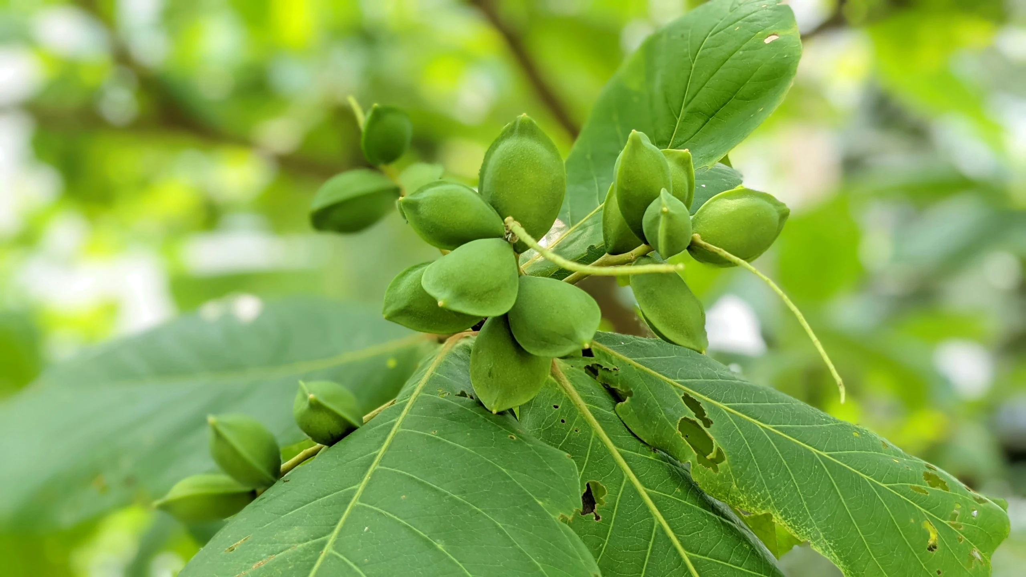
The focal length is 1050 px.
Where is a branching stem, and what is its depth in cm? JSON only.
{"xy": [782, 298], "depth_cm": 36.1}
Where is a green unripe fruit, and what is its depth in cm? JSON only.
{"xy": [524, 176], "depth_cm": 37.5}
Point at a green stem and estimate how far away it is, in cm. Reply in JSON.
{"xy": [584, 268], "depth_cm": 35.5}
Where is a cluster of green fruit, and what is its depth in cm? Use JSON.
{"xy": [257, 453], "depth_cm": 41.6}
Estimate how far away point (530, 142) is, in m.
0.378
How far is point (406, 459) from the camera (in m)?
0.371
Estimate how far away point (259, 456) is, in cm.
41.7
